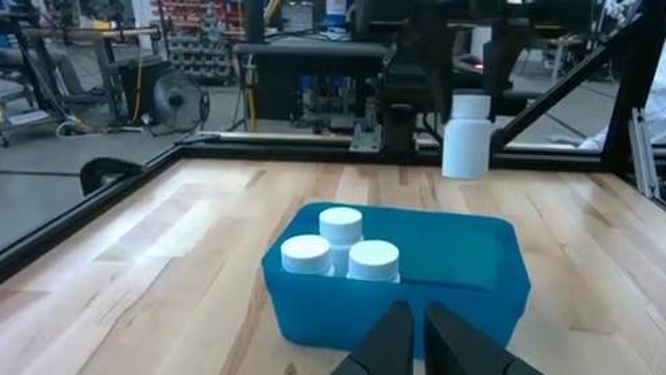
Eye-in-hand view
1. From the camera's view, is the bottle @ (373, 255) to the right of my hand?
No
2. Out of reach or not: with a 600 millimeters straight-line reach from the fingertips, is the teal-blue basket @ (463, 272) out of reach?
No
